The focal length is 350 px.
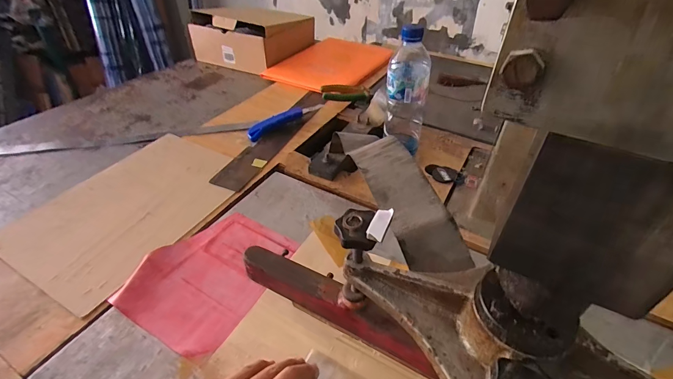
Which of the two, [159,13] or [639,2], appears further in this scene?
[159,13]

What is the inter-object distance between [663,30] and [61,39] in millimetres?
2567

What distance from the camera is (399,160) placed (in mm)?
386

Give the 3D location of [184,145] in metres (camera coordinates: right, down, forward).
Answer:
(-0.288, -0.083, 0.657)

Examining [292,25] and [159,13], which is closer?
[292,25]

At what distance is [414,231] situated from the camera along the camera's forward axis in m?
0.326

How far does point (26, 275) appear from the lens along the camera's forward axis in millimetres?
435

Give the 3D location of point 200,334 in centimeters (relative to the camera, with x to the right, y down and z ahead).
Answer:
(-15.1, 16.1, 38.6)

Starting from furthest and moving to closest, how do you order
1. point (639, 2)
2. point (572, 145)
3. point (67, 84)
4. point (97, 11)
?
point (67, 84), point (97, 11), point (572, 145), point (639, 2)

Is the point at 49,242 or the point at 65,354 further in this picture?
the point at 49,242

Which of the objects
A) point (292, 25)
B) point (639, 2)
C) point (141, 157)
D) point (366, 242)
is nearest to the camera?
point (639, 2)

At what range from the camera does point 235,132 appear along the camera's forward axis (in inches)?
28.76

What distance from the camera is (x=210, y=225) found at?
516mm

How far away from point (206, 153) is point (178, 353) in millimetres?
375

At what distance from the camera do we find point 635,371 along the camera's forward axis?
213mm

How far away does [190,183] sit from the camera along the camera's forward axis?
58.9cm

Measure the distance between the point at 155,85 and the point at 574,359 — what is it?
1056mm

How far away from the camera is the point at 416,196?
1.172ft

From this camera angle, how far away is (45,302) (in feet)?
1.360

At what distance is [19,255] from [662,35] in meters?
0.642

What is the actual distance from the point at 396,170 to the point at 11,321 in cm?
47.1

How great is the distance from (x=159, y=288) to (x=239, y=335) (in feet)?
0.418

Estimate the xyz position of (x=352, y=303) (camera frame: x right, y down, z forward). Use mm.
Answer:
(15, 103, 312)
